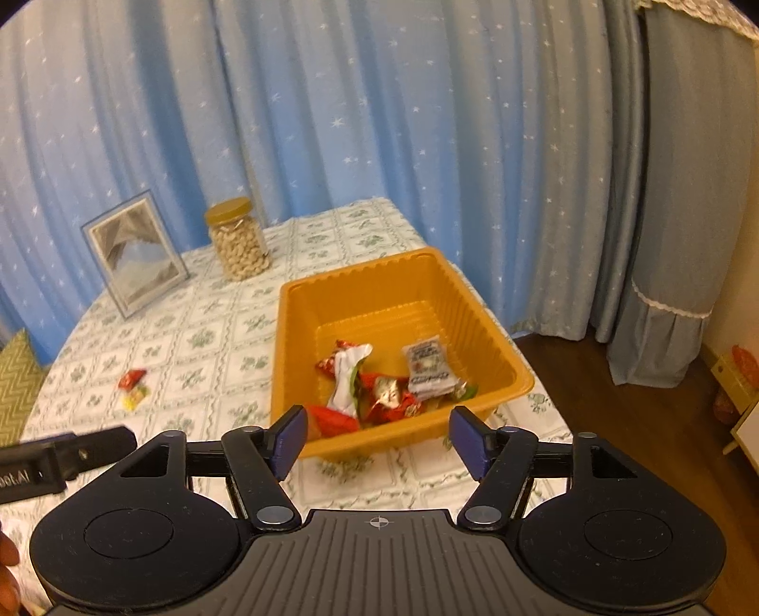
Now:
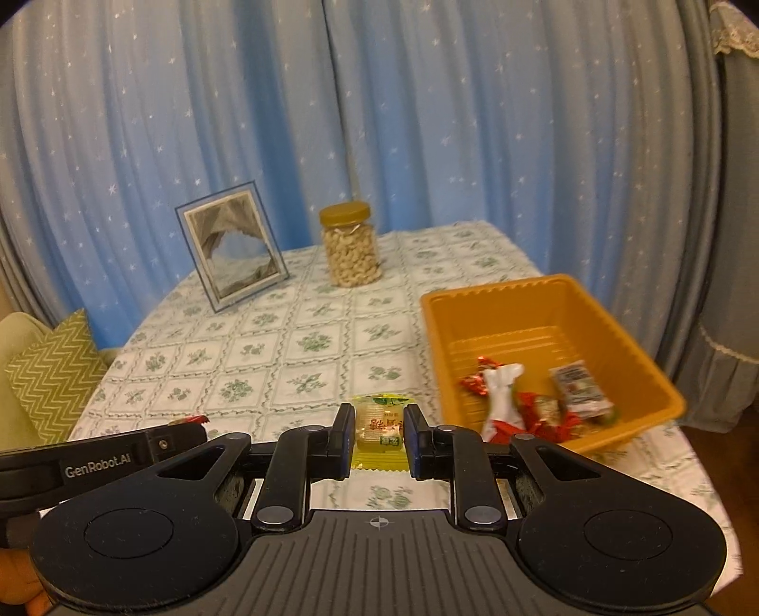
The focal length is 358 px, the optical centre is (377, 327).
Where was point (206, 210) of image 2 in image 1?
[108, 224]
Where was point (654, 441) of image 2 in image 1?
[517, 418]
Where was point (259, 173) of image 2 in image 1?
[163, 176]
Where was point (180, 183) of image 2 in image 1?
[94, 197]
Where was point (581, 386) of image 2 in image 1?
[427, 364]
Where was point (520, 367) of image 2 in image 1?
[369, 348]
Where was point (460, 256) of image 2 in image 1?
[347, 237]
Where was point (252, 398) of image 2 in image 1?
[148, 397]
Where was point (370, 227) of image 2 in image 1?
[254, 220]
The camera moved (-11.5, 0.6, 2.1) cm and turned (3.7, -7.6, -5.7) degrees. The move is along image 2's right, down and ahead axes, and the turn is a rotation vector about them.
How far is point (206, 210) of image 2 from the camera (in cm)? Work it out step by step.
In image 1: (108, 224)
Lens distortion: too large to triangulate
Depth: about 59.7 cm
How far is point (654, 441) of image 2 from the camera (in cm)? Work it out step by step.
In image 1: (517, 418)
Lens distortion: too large to triangulate
Depth: about 26.2 cm
